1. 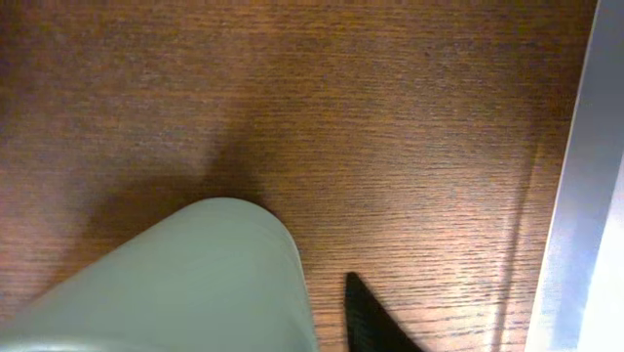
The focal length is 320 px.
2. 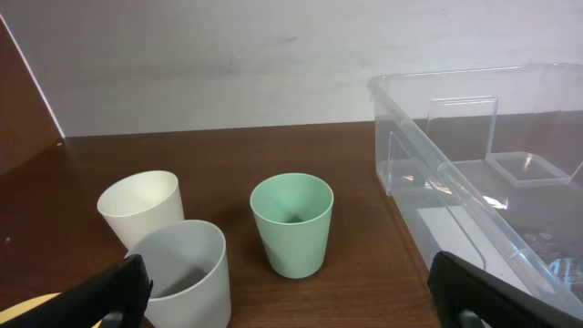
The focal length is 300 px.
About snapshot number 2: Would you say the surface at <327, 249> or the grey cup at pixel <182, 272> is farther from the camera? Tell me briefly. the surface at <327, 249>
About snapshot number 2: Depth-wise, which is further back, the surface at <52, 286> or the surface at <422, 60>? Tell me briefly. the surface at <422, 60>
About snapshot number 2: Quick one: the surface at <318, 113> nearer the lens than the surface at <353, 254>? No.
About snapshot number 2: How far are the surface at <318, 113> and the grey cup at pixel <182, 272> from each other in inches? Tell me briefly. 17.0 inches or so.
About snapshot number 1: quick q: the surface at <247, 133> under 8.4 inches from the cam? Yes.
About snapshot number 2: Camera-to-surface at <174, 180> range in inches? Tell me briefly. Roughly 12.5 inches from the viewpoint.
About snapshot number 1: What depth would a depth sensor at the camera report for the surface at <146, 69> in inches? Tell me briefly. Depth: 4.4 inches.
